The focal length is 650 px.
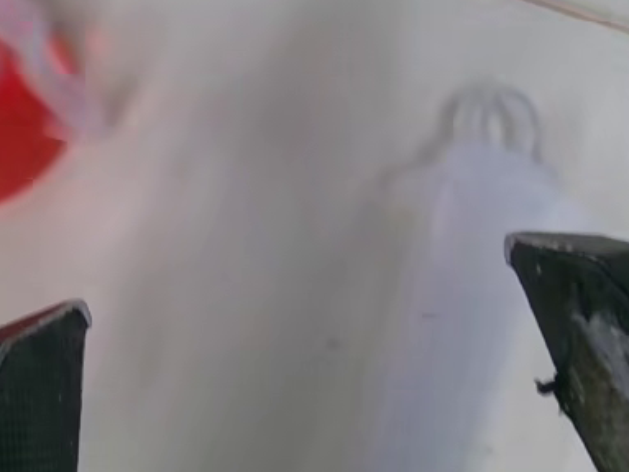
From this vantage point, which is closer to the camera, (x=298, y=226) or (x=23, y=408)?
(x=23, y=408)

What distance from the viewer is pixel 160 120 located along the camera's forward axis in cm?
22.5

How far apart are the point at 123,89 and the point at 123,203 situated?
43 mm

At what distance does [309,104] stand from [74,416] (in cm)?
15.9

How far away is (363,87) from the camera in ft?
0.76

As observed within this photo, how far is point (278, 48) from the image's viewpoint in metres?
0.24

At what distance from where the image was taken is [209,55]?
23.5 centimetres

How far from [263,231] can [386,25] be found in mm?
89

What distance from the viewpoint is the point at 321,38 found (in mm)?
238

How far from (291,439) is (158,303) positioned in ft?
0.20

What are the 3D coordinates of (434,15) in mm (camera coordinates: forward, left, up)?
(243, -42, 79)

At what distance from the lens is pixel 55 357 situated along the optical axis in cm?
8.7

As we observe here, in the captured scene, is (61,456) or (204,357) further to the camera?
(204,357)

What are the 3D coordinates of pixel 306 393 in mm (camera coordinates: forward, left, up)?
(199, 3, -48)

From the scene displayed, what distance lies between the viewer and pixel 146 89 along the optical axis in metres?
0.23

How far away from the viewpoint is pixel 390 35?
23.9 cm

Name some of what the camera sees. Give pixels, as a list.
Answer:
- syringe (447,342)
